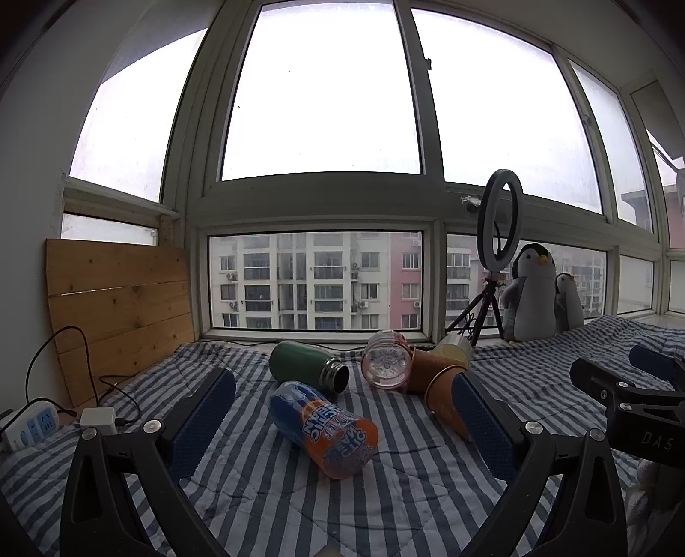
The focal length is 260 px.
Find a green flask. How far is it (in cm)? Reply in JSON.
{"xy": [305, 366], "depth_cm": 39.1}
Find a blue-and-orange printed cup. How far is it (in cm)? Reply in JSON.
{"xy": [324, 428], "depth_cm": 21.1}
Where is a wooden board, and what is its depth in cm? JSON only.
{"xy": [120, 308], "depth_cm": 39.0}
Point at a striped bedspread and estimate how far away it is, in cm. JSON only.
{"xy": [300, 492], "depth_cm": 18.4}
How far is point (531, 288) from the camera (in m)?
0.61
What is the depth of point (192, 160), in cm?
63.8
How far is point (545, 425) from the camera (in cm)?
23.5
